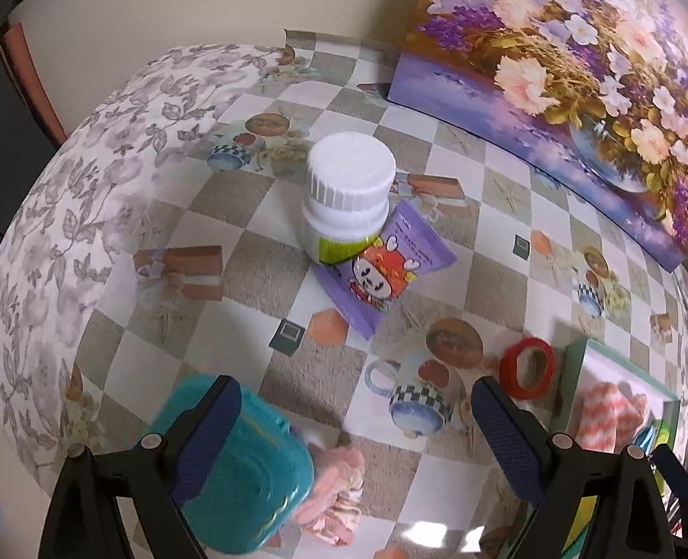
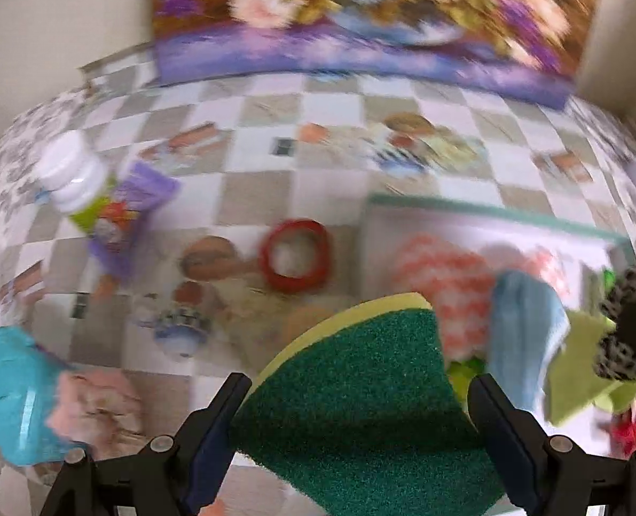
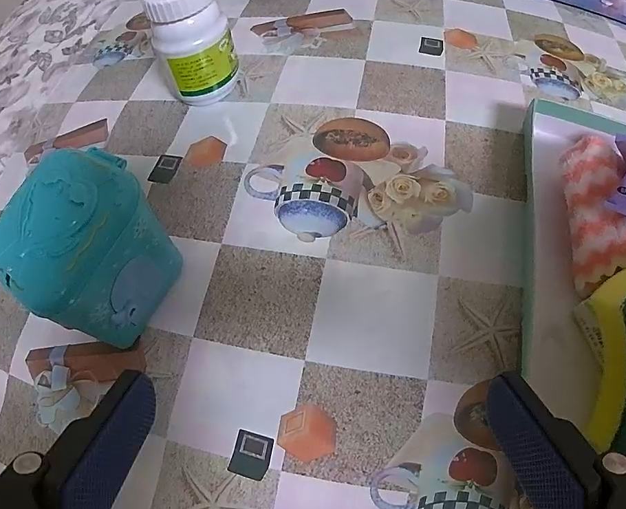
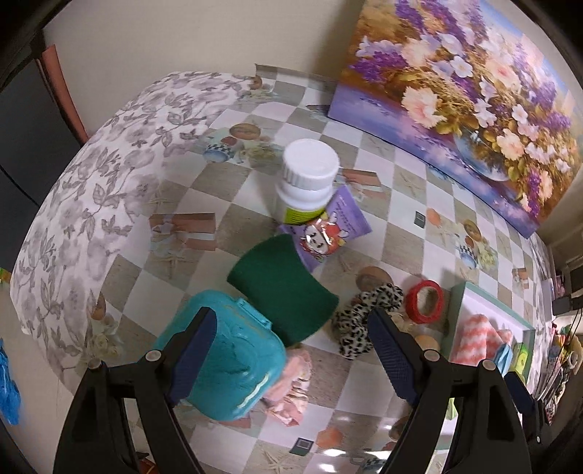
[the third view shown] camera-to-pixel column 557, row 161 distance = 258 millimeters.
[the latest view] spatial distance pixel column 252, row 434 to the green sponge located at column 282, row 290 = 163 millimeters.
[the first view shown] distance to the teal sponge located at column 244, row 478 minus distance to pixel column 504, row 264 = -152 millimeters.
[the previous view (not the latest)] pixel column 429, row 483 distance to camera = 186 millimeters.
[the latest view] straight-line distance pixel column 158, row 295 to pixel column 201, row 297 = 114 millimeters.
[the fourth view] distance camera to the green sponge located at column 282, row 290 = 198 millimeters.
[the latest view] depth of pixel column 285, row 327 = 195 millimeters.
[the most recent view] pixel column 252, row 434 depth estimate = 174 millimeters.
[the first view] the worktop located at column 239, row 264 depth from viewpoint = 235 millimeters.
